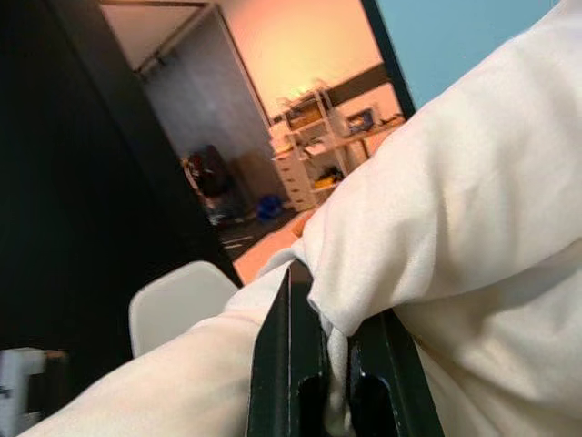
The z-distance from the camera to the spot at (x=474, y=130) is 0.084 m.
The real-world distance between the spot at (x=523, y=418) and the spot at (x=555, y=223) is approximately 0.050 m.
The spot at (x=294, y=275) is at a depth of 0.085 m.
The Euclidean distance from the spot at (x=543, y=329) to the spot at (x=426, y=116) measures 0.057 m.
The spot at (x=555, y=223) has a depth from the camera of 0.080 m.
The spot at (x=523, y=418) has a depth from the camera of 0.091 m.
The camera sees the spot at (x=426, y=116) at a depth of 0.091 m.
